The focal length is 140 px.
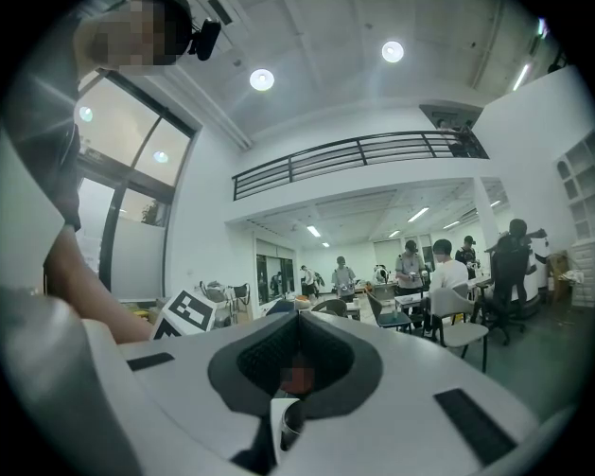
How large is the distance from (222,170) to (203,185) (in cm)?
86.7

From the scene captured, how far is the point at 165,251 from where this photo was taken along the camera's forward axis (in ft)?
6.98

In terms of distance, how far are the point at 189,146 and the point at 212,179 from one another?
1102 mm

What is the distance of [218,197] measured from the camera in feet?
10.69

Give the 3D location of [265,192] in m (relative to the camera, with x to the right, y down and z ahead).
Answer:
(-0.717, -1.016, 3.074)

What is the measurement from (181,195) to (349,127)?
4.20 m

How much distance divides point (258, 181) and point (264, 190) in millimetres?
571

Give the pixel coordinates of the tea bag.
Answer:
[297,377]

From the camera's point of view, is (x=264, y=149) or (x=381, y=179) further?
(x=264, y=149)

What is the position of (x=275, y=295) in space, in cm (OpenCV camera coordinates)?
(-90.6, 240.3, 566.5)

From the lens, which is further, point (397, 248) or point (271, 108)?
point (397, 248)

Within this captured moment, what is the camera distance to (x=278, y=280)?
241.51 inches

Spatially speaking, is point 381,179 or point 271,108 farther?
point 271,108

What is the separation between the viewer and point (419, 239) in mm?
6699

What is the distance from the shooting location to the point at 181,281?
2.13 meters

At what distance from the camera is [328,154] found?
295.6 cm

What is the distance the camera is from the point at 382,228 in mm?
5693

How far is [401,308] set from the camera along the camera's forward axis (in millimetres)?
1851
